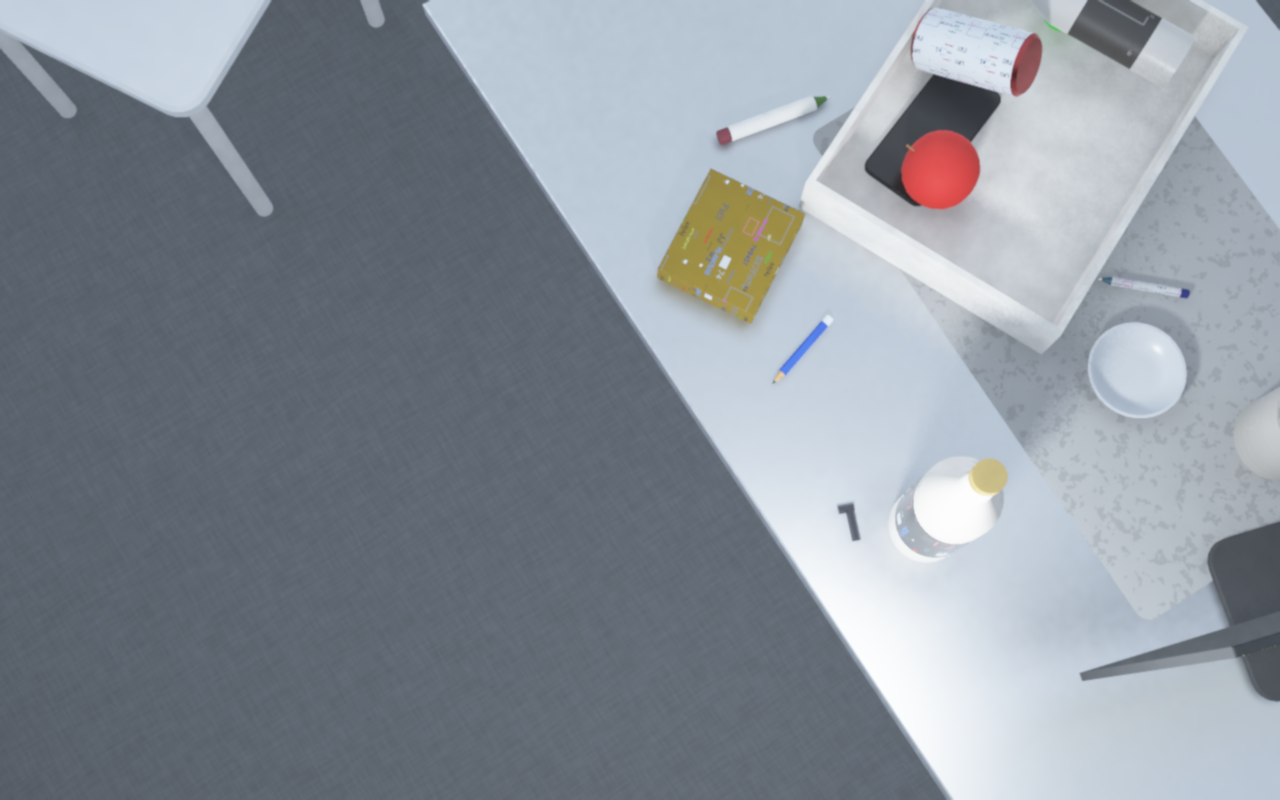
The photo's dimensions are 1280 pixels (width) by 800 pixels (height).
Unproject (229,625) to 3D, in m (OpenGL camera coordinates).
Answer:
(-0.641, -0.352, -2.462)

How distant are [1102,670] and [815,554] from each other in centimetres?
33.0

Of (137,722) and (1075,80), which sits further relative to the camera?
(137,722)

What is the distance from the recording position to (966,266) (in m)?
1.673

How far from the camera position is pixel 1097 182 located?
169.4 centimetres

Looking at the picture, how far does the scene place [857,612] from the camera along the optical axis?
159.7 centimetres

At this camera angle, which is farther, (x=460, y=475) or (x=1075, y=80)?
(x=460, y=475)

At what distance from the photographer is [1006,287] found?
1668 millimetres

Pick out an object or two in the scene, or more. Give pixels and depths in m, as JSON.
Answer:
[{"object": "pen", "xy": [1146, 286], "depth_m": 1.662}, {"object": "bottle", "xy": [948, 507], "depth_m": 1.400}]

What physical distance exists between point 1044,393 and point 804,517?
285 mm

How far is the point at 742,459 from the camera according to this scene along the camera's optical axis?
1.631 metres

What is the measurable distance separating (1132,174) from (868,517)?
0.475 m

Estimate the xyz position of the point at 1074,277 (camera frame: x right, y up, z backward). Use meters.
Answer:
(0.461, 0.130, -1.671)

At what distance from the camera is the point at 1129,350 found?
1.653 metres

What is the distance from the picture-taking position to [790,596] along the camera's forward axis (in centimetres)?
247.5

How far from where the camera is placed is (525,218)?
260.8 cm

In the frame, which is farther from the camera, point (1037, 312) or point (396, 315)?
point (396, 315)

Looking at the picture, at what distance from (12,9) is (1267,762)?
1854 mm
